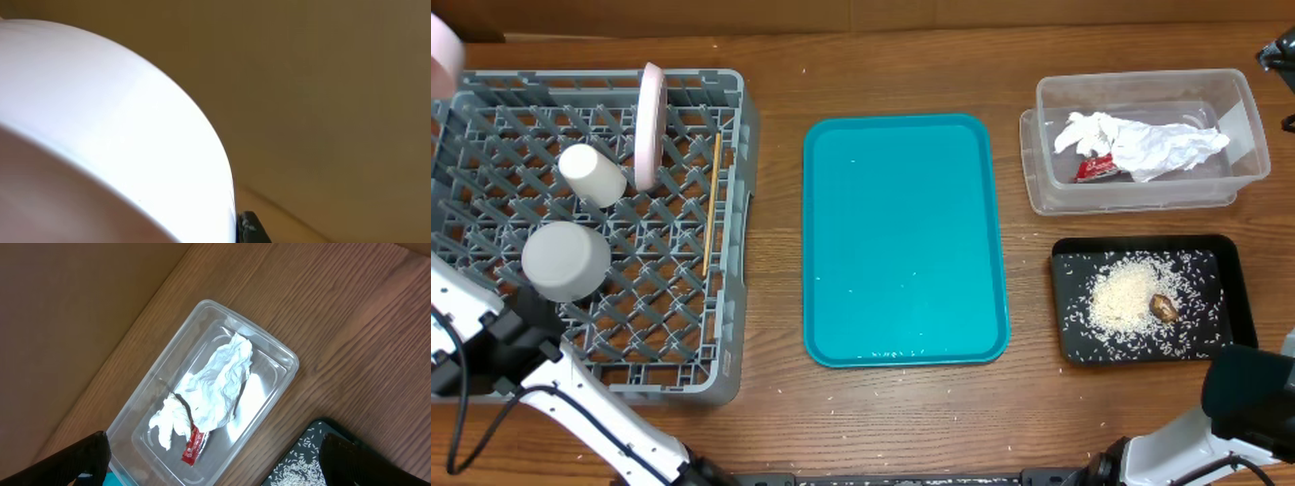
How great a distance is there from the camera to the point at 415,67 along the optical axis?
15.04 inches

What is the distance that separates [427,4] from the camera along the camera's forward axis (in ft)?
1.03

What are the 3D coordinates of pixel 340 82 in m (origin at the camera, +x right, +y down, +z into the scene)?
(0.164, -0.051, 0.427)

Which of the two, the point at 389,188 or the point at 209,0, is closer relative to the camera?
the point at 209,0

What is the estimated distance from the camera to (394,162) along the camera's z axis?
557 mm

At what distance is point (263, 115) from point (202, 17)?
0.642 feet

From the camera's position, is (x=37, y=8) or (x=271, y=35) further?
(x=37, y=8)

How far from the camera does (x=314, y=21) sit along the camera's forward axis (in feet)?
1.17

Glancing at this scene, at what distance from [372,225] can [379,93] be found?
1.562 feet

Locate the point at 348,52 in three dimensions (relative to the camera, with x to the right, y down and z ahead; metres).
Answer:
(0.158, -0.081, 0.384)

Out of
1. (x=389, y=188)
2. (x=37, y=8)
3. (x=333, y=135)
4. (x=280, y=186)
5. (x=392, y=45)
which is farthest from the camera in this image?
(x=280, y=186)

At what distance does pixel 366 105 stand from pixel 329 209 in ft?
1.23

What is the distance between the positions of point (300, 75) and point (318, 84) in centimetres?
2.9

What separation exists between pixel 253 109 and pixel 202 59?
119 mm

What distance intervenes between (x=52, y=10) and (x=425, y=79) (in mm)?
480

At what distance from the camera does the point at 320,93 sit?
45.3cm

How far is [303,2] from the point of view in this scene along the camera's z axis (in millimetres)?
340

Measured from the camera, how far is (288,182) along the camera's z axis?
689mm

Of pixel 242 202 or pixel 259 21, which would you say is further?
pixel 242 202

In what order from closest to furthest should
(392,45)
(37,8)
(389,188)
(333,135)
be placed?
(392,45)
(37,8)
(333,135)
(389,188)

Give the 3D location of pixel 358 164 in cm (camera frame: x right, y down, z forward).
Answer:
(25.4, 7.5, 58.1)

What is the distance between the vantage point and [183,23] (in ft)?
1.32

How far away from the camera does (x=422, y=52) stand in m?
0.36
